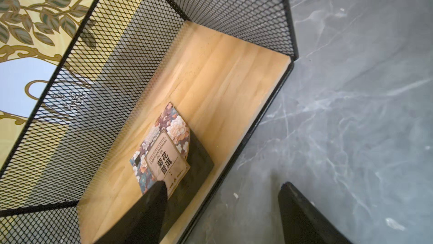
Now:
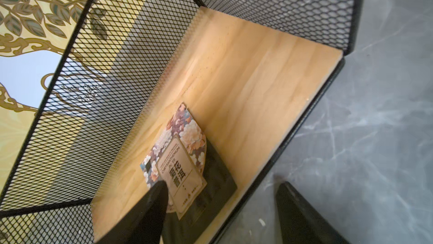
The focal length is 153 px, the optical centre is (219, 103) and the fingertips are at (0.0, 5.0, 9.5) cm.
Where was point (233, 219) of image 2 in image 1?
[212, 196]
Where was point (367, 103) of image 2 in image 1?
[309, 95]
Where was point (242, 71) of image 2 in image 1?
[219, 74]
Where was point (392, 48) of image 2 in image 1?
[325, 55]
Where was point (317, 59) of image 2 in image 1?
[273, 63]
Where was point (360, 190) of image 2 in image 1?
[304, 159]
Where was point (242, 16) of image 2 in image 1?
[220, 29]
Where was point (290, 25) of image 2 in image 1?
[254, 38]
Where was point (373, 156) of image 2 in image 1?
[312, 133]
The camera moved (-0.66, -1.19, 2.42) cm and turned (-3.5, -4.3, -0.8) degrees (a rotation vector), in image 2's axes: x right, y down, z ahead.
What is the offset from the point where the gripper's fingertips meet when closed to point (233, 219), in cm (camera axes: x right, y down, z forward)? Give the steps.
In image 1: (212, 196)
Lens distortion: small
Without the rotation = (212, 196) rotated by (3.5, 4.3, 0.8) degrees = (222, 184)
Shift in y = 184 - 219 = -35 px
Pixels from centre = 184 - 103 = 81 px
Depth = (focal length · move down - pixels from centre · move ahead) / shift = (153 · (-1.19) - 81 · 2.42) / (-35) = (-182.07 - 196.02) / (-35) = -378.09 / (-35) = 10.8 cm
Right of the camera ≈ 0.9 cm
Down from the camera ≈ 7.7 cm
Offset = (right, down, depth) - fingertips = (0.9, 7.7, 10.8) - (0.0, 5.0, 9.5) = (0.9, 2.7, 1.3) cm
If I closed now, would that point be between the fingertips? no
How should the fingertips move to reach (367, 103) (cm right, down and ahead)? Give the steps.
In image 1: (309, 95)
Lens distortion: small
Without the rotation = (309, 95) rotated by (3.5, 4.3, 0.8) degrees = (326, 86)
Shift in x = 326 - 367 = -41 px
Pixels from centre = 326 - 219 = 107 px
Depth = (focal length · move right - pixels from centre · move ahead) / shift = (153 · (-0.66) - 107 · 2.42) / (-41) = (-100.98 - 258.94) / (-41) = -359.92 / (-41) = 8.8 cm
Right of the camera = (x - centre x) · depth / focal length = (367 - 219) · 8.8 / 153 = 8.5 cm
Down from the camera = (y - centre y) · depth / focal length = (103 - 103) · 8.8 / 153 = 0.0 cm
Offset = (right, down, depth) - fingertips = (8.5, 0.0, 8.8) - (0.0, 5.0, 9.5) = (8.5, -5.0, -0.7) cm
If I closed now, would that point be between the fingertips? no
